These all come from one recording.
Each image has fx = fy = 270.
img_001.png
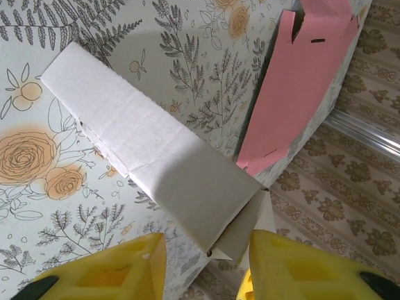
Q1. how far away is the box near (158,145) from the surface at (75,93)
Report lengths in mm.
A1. Best guess: 57 millimetres.

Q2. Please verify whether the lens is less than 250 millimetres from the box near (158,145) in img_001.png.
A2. Yes.

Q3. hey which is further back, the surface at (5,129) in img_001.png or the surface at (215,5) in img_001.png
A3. My answer is the surface at (215,5) in img_001.png.

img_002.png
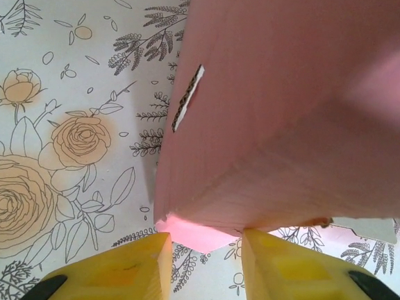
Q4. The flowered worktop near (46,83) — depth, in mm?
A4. The depth is 137 millimetres.

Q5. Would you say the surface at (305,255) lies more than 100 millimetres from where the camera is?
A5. No.

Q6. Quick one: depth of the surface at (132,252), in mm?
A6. 76 millimetres from the camera.

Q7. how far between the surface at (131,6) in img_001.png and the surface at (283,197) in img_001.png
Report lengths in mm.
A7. It comes to 716 millimetres.

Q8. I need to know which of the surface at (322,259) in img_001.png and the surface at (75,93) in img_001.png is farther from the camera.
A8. The surface at (75,93) in img_001.png, I'd say.

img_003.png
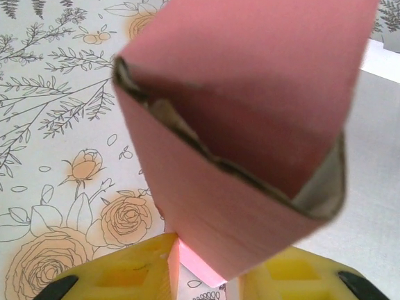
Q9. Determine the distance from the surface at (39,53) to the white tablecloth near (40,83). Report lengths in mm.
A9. About 26 millimetres, straight-line.

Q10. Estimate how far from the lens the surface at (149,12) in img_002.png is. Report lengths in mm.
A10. Estimated at 174 millimetres.

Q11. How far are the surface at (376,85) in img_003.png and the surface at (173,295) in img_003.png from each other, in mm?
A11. Best guess: 229 millimetres.

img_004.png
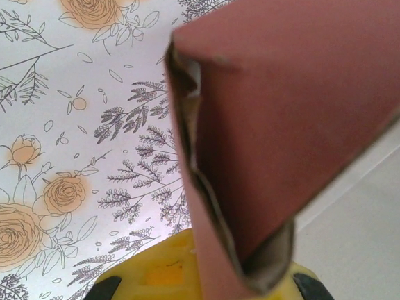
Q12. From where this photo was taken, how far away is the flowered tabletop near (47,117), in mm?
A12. Looks like 184 millimetres.

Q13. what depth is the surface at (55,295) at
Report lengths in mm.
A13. 191 millimetres from the camera.

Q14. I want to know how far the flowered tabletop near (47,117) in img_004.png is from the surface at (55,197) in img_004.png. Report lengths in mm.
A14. Straight line: 55 millimetres.

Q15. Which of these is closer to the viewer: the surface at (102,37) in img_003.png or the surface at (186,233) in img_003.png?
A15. The surface at (186,233) in img_003.png is nearer.

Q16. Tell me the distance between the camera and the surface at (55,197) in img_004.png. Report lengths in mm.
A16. Around 189 millimetres.

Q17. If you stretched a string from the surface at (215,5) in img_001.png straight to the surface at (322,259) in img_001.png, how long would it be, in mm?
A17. Roughly 201 millimetres in a straight line.

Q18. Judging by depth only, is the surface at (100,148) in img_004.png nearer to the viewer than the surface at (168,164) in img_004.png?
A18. Yes.

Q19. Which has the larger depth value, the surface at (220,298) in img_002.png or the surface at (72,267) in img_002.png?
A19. The surface at (220,298) in img_002.png is further away.

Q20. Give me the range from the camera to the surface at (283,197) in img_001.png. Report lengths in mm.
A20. Somewhere near 780 millimetres.

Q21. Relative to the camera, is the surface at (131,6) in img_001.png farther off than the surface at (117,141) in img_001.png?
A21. Yes.

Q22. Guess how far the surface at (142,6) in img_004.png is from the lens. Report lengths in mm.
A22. The surface at (142,6) in img_004.png sits about 219 millimetres away.

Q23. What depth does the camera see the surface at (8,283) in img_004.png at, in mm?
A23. Approximately 175 millimetres.

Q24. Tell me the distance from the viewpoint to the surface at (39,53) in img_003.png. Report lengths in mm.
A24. It's 184 millimetres away.

